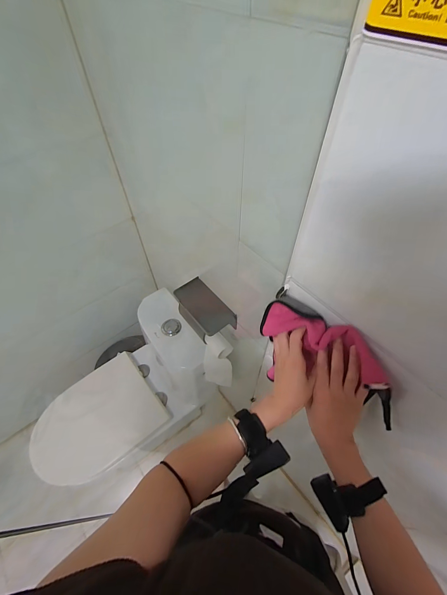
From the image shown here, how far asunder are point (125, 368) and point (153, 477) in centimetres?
85.2

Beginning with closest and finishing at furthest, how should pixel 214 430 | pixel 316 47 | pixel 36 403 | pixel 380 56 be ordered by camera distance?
pixel 380 56, pixel 316 47, pixel 214 430, pixel 36 403

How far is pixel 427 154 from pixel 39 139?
90.1 centimetres

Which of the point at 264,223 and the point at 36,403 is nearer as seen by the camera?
the point at 264,223

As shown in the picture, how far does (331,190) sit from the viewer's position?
313 mm

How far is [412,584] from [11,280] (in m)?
1.178

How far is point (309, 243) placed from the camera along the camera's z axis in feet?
1.244

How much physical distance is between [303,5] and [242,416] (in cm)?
48.8

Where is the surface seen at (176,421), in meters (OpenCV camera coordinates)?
(-0.185, 0.492, 1.073)

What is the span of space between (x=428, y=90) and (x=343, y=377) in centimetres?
36.2

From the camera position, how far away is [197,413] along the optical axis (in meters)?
1.451

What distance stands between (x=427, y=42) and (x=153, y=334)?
90.3 centimetres

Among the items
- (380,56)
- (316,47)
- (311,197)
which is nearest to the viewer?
(380,56)

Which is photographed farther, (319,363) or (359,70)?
(319,363)

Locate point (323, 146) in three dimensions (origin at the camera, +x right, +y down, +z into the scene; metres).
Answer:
(0.105, -0.160, 0.287)

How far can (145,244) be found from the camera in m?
1.173

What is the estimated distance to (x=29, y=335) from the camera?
110.2 centimetres

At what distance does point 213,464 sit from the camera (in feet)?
1.316

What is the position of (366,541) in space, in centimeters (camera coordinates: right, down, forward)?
(19.3, 33.1, 36.7)

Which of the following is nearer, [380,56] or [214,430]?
[380,56]

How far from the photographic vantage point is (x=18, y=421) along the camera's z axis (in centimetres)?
130.9

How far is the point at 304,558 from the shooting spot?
38.0 centimetres

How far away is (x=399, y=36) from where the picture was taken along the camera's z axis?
200 mm
